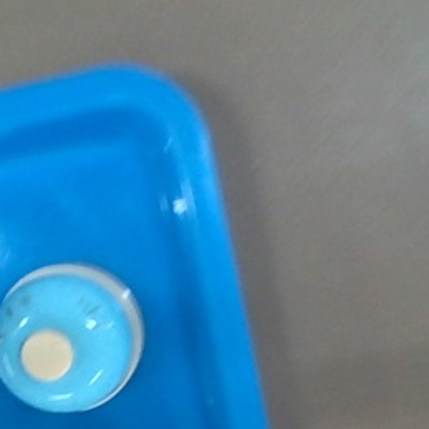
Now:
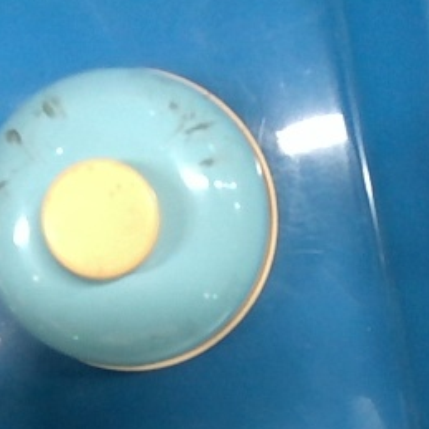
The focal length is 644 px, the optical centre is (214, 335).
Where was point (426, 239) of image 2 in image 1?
[210, 349]
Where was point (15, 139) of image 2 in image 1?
[10, 314]
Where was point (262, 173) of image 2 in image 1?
[129, 319]
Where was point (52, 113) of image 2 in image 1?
[26, 304]
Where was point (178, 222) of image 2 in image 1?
[83, 354]
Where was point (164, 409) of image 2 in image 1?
[91, 428]
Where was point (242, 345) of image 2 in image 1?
[130, 395]
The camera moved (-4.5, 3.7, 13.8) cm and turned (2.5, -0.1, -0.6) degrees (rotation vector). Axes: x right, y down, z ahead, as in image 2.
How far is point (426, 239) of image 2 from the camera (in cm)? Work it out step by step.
In image 1: (210, 349)
Lens distortion: small
Corrected for the turn = (210, 349) rotated by (-2.5, 0.1, 0.6) degrees = (211, 377)
Shift in x = 211 - 426 = -215 px
Pixels from centre = 211 - 214 = -3 px
Depth = (focal length × move right - pixels from centre × move ahead) / shift = (644 × (-4.5) - (-3) × 13.8) / (-215) = (-2898 - (-41.4)) / (-215) = -2856.6 / (-215) = 13.3 cm
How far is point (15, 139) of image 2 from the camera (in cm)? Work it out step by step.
In image 1: (10, 314)
Lens distortion: small
Corrected for the turn = (10, 314) rotated by (-2.5, 0.1, 0.6) degrees = (11, 340)
Shift in y = 340 - 139 = 201 px
Pixels from centre = 340 - 335 = 5 px
Depth = (focal length × move down - pixels from centre × move ahead) / shift = (644 × 3.7 - 5 × 13.8) / 201 = (2382.8 - 69) / 201 = 2313.8 / 201 = 11.5 cm
